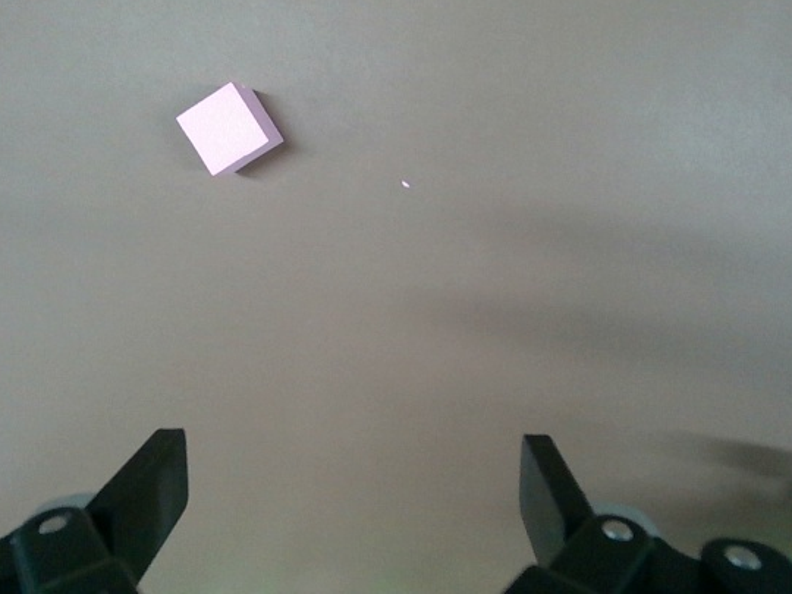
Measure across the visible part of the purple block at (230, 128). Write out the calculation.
Physical size ≈ 7.1 cm
Opposite edges: (197, 149), (263, 108)
Apparent size = √((263 - 197)² + (149 - 108)²) = 78 px
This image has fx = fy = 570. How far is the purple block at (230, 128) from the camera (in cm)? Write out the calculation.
Depth = focal length · physical size / apparent size = 570 · 7.1 / 78 = 51.9 cm
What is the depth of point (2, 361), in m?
0.62
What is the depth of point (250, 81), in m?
0.55
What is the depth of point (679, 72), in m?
0.53
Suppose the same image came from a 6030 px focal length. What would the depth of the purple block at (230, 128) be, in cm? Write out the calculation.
Depth = focal length · physical size / apparent size = 6030 · 7.1 / 78 = 548.9 cm
